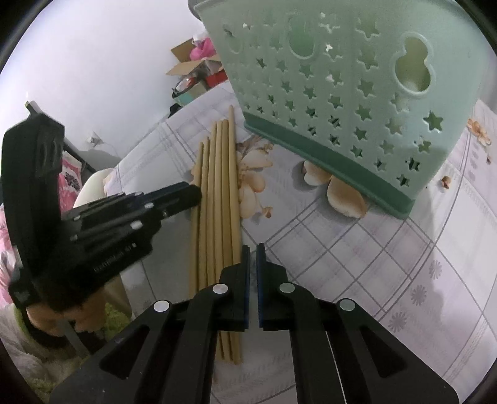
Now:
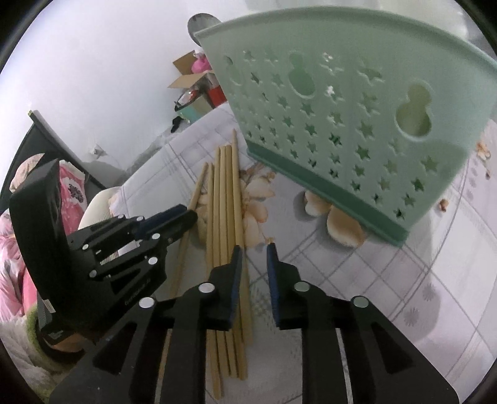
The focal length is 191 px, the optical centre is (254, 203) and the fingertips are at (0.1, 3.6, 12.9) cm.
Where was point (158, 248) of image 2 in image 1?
[146, 215]
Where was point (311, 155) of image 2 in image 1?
[311, 121]
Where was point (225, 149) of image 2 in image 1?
[222, 123]
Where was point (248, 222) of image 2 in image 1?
[244, 192]
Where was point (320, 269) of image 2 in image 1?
[321, 240]
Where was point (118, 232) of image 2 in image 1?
[113, 205]
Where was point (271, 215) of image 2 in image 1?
[268, 185]
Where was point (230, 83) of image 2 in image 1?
[228, 52]
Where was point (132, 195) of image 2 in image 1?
[126, 172]
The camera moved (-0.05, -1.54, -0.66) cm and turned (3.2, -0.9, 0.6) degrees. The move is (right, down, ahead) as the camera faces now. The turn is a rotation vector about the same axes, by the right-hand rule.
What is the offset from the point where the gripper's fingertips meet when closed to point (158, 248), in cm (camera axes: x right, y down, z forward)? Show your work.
Match in image 1: (146, 215)
Lens distortion: too large to triangulate
Estimated depth ≈ 12.5 cm
Right of the camera ≈ -7.1 cm
Down from the camera ≈ 3.3 cm
Offset = (right, down, depth) − fingertips = (-7.1, 3.3, 12.5) − (0.1, 3.6, 12.9) = (-7.2, -0.3, -0.4) cm
Is that point where the fingertips would close? no
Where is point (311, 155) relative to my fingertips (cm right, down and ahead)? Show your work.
Match in image 1: (311, 121)
Lens distortion: too large to triangulate
Estimated depth ≈ 11.4 cm
Right of the camera ≈ 3.6 cm
Down from the camera ≈ -3.0 cm
Offset = (right, down, depth) − fingertips = (3.6, -3.0, 11.4) − (0.1, 3.6, 12.9) = (3.5, -6.6, -1.5) cm
Is that point where the fingertips would close? no
